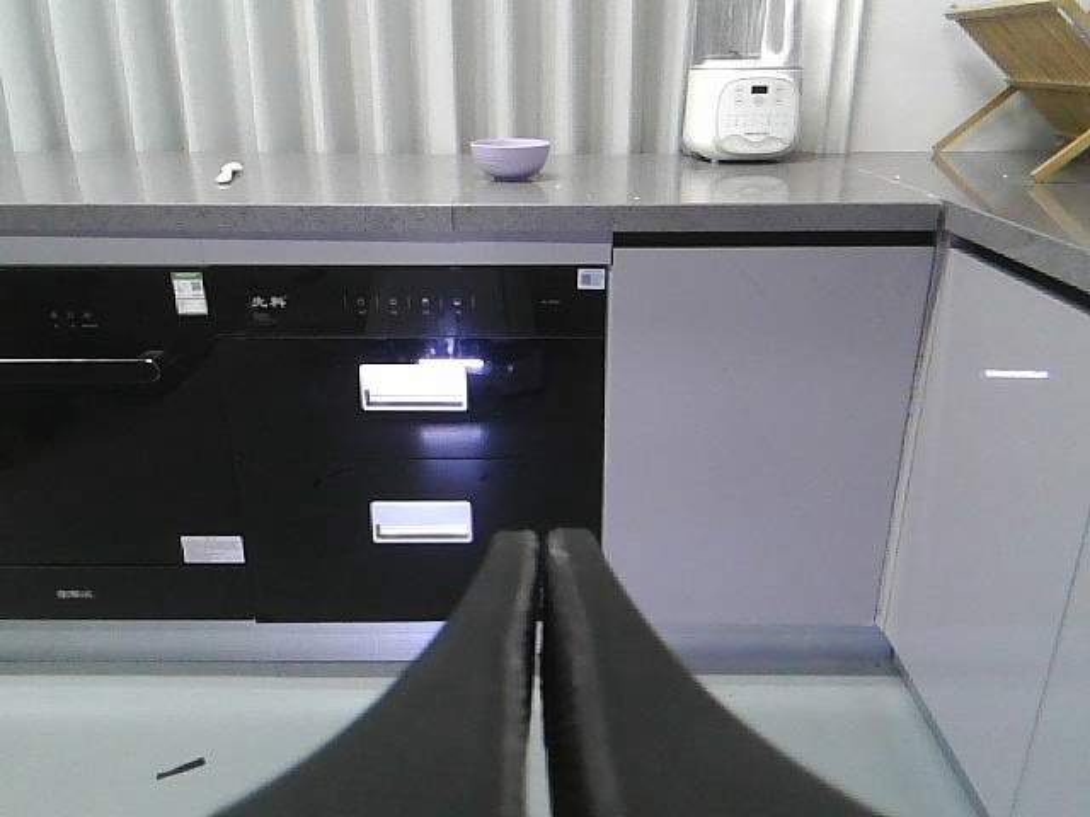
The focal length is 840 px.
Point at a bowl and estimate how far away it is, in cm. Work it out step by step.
Pixel: (508, 160)
Endpoints: (476, 159), (545, 159)
Size in pixels = 545 - 476 = 69 px
Physical size ~ 11.2 cm
Depth = focal length * physical size / size in pixels = 840 * 11.2 / 69 = 136.3 cm
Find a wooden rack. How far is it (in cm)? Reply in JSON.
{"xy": [1034, 38], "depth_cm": 138.4}
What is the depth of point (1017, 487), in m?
1.01
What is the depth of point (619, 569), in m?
1.41
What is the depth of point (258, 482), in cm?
135.2
